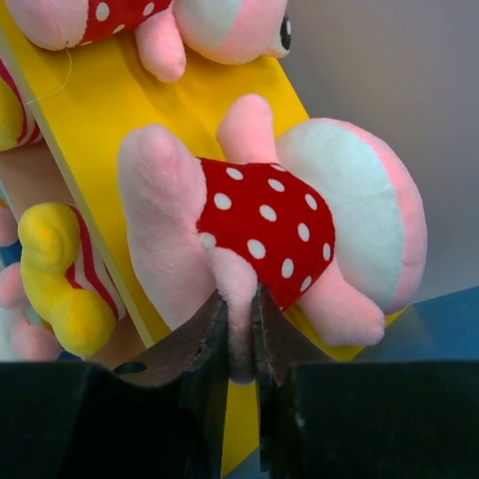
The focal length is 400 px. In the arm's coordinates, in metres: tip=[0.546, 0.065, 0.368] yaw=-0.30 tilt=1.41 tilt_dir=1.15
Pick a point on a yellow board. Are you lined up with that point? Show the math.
Yellow board: at (91, 94)
Spot straight below the gripper: (242, 293)
Error right in the picture ≈ -0.063 m
Error up in the picture ≈ 0.122 m
Picture right, in the arm's axes = (cos(yaw), sin(yaw)) = (cos(-0.30), sin(-0.30)) = (0.955, -0.296)
Picture up, in the arm's axes = (-sin(yaw), cos(yaw)) = (0.296, 0.955)
Move = error right × picture right + error up × picture up = -0.063 × (0.955, -0.296) + 0.122 × (0.296, 0.955) = (-0.024, 0.135) m
Goal = tip + move = (0.546, 0.065) + (-0.024, 0.135) = (0.522, 0.200) m
Length of the move = √((-0.024)² + 0.135²) = 0.137 m
Lined up (within 0.02 m)? 0.137 ≥ 0.02, so no
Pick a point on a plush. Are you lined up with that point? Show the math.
Plush: at (310, 214)
Spot straight below the gripper: (242, 293)
Error right in the picture ≈ 0.034 m
Error up in the picture ≈ 0.044 m
Picture right, in the arm's axes = (cos(yaw), sin(yaw)) = (cos(-0.30), sin(-0.30)) = (0.955, -0.296)
Picture up, in the arm's axes = (-sin(yaw), cos(yaw)) = (0.296, 0.955)
Move = error right × picture right + error up × picture up = 0.034 × (0.955, -0.296) + 0.044 × (0.296, 0.955) = (0.045, 0.032) m
Goal = tip + move = (0.546, 0.065) + (0.045, 0.032) = (0.591, 0.097) m
Length of the move = √(0.045² + 0.032²) = 0.055 m
Lined up (within 0.02 m)? 0.055 ≥ 0.02, so no
